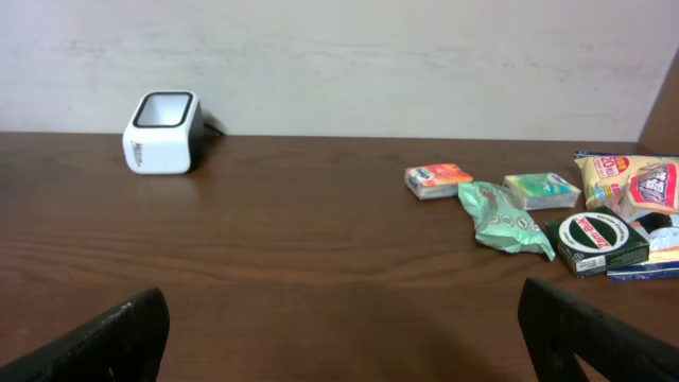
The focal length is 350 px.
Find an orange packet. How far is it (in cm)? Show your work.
Position in the image: (437, 179)
Opposite edges: (406, 185), (471, 177)
Apparent span = sqrt((471 - 406)**2 + (185 - 177)**2) = 65 px
Actual span ~ 8.5 cm
Depth = focal length * actual span / apparent span = 350 * 8.5 / 65 = 45.8 cm
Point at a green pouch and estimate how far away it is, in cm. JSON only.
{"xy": [504, 221], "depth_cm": 35.5}
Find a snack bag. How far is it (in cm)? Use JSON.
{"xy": [631, 181], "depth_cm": 40.0}
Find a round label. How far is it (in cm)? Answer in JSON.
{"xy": [594, 239], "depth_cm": 33.9}
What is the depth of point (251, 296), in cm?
30.8
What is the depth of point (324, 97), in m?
0.578
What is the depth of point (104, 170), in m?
0.503
